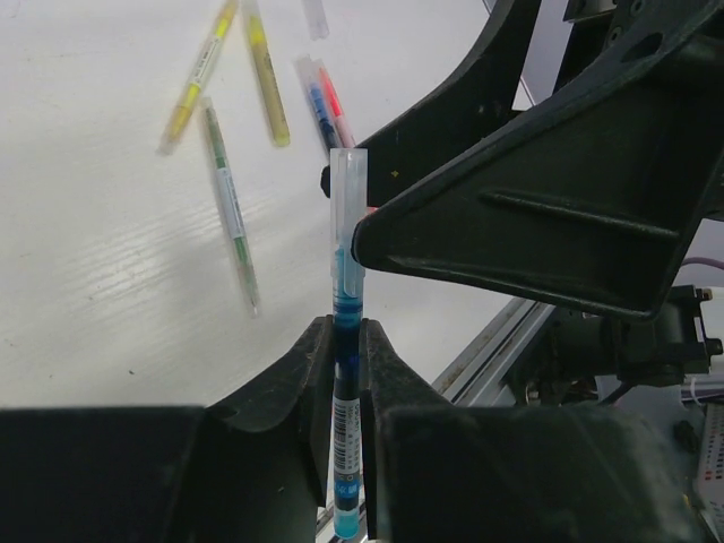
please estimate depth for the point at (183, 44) approximately 11.9 inches
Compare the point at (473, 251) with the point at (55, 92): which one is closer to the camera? the point at (473, 251)
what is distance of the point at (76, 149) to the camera approximately 9.7 inches
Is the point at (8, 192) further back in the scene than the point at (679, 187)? yes
